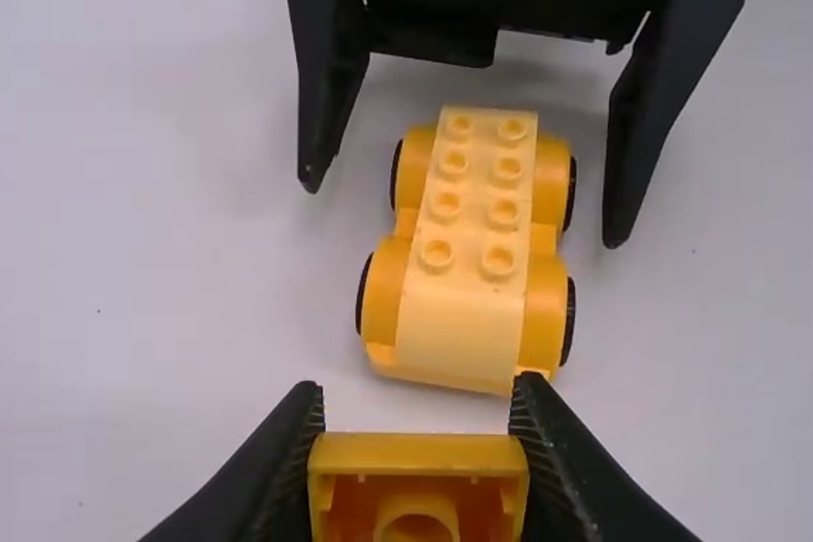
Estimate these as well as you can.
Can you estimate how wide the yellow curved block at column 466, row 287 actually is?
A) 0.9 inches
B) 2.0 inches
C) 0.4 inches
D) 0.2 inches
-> B) 2.0 inches
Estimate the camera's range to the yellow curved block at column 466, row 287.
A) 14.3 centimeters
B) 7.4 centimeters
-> A) 14.3 centimeters
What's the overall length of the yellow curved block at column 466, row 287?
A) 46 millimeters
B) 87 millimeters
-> B) 87 millimeters
